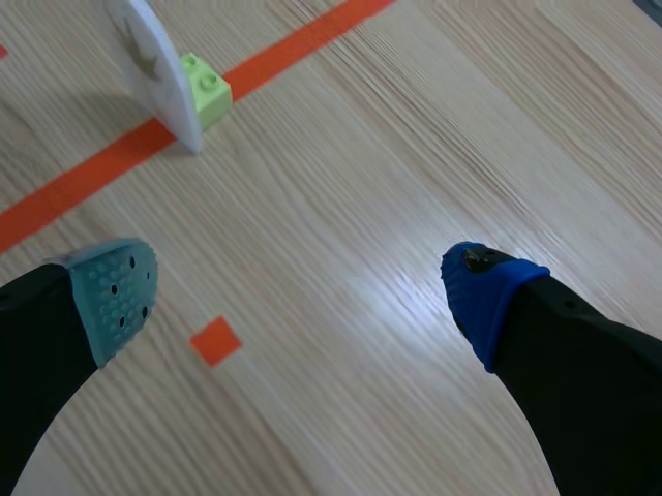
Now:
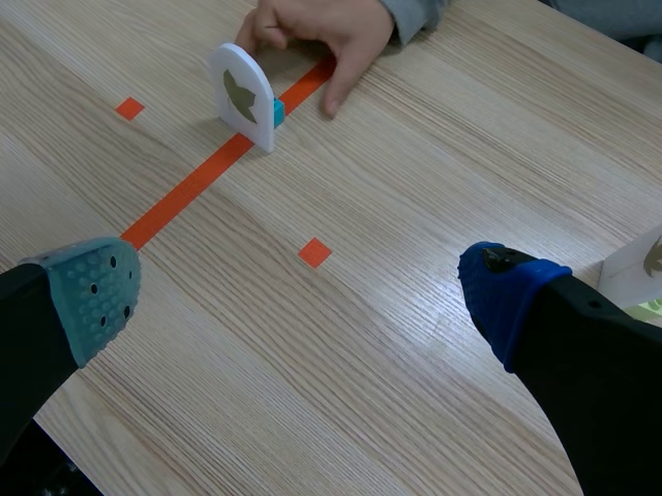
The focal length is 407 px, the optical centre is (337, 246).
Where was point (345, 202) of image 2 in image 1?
[281, 264]
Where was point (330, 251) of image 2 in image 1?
[240, 343]
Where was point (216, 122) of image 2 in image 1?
[114, 99]
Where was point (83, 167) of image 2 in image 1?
out of view
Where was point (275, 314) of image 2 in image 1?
[132, 433]
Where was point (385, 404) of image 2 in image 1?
out of view
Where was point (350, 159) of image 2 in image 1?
[303, 195]
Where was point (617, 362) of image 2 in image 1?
on the gripper
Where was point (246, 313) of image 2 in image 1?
[88, 424]
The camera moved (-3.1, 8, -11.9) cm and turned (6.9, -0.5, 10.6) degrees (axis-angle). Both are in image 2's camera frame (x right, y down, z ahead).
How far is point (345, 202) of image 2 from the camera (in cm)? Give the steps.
In image 1: (281, 264)
Lens distortion: small
Without the rotation = (281, 264) rotated by (-6.9, 0.5, -10.6) degrees = (293, 323)
Shift in y = 323 − 202 = 121 px
Pixels from centre = 323 − 246 = 77 px
Depth = (focal length × move down − pixels from centre × move ahead) / shift = (407 × 8 − 77 × (-11.9)) / 121 = (3256 − (-916.3)) / 121 = 4172.3 / 121 = 34.5 cm
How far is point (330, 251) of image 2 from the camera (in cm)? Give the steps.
In image 1: (240, 343)
Lens distortion: small
Without the rotation = (240, 343) rotated by (-6.9, 0.5, -10.6) degrees = (265, 413)
Shift in y = 413 − 251 = 162 px
Pixels from centre = 413 − 246 = 167 px
Depth = (focal length × move down − pixels from centre × move ahead) / shift = (407 × 8 − 167 × (-11.9)) / 162 = (3256 − (-1987.3)) / 162 = 5243.3 / 162 = 32.4 cm
